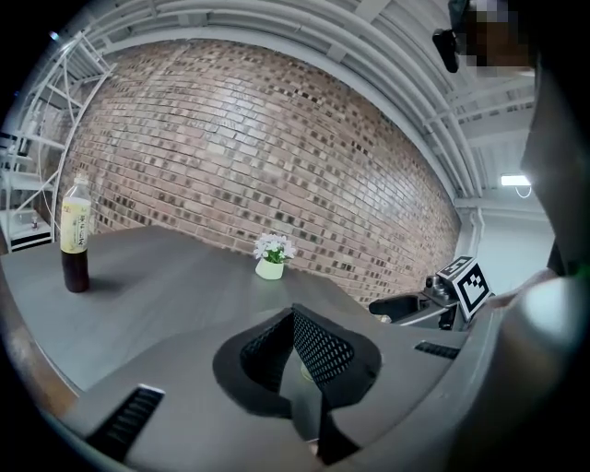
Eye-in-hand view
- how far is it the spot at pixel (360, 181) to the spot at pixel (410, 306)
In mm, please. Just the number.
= 981
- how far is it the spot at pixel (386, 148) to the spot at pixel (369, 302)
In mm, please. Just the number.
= 1453
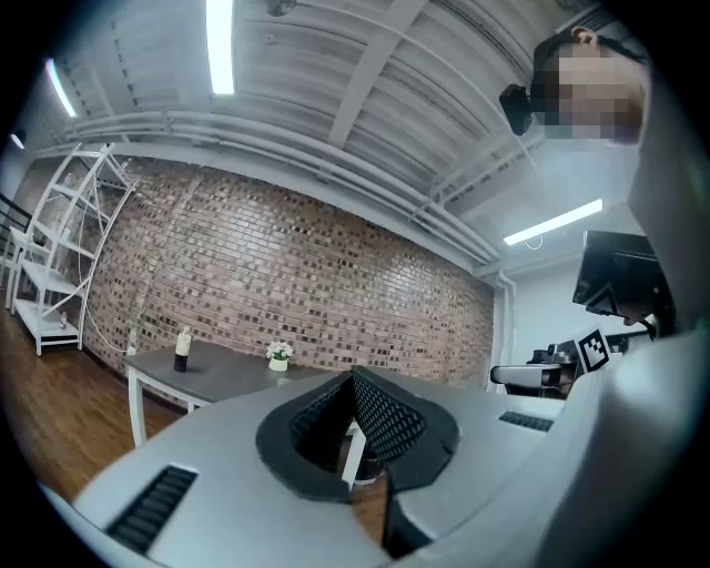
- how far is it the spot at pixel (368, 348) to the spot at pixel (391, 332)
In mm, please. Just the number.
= 310
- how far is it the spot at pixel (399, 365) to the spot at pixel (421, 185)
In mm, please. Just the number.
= 2147
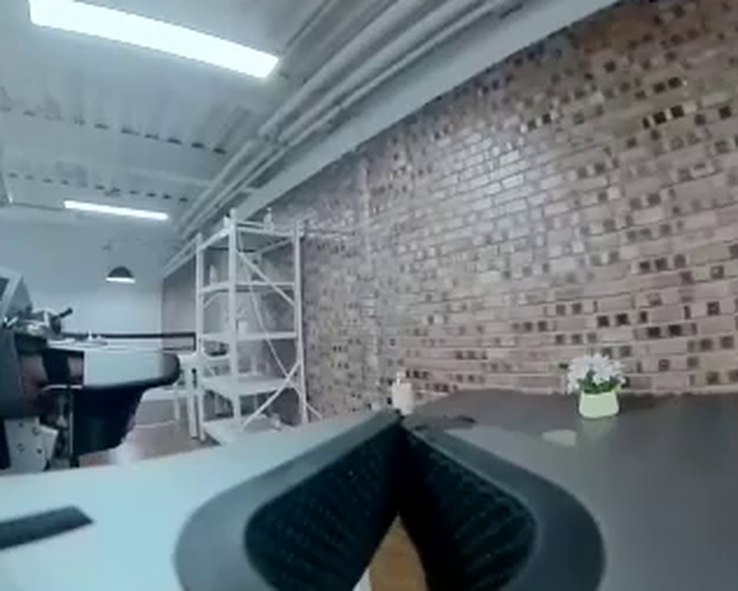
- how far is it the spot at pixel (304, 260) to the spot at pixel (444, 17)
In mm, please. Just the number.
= 2112
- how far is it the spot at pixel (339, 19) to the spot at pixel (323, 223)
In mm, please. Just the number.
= 1483
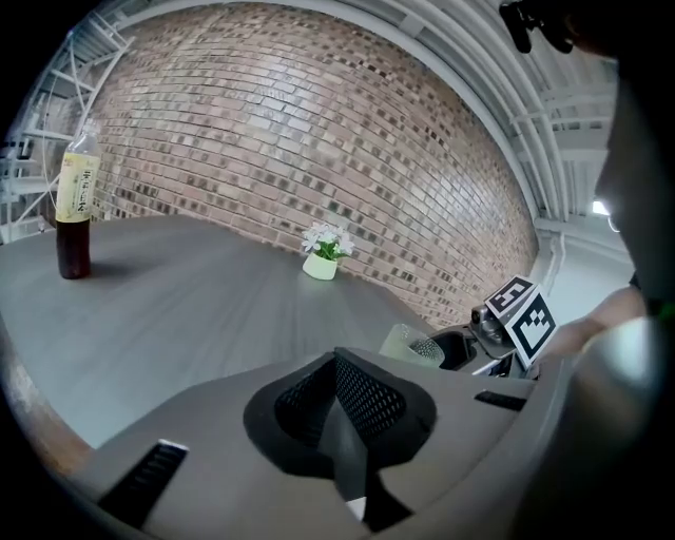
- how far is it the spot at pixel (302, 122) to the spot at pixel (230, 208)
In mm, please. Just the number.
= 536
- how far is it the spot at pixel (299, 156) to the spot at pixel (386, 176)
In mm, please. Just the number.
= 461
